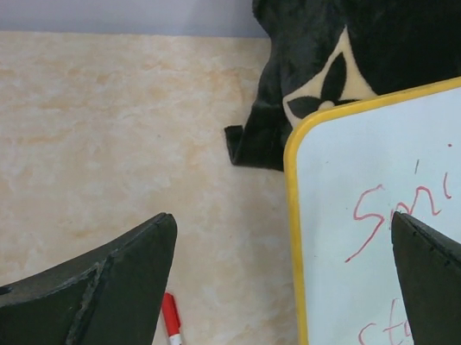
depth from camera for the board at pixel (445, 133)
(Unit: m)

The board at pixel (445, 133) appears at a camera distance of 0.266 metres.

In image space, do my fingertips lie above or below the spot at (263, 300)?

In the photo, the fingertips are above the spot at (263, 300).

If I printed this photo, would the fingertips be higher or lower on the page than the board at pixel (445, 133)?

In the photo, the fingertips appear lower than the board at pixel (445, 133).

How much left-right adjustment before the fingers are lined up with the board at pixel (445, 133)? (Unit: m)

In the left-right direction, the board at pixel (445, 133) is displaced from the claw by 0.117 metres right.

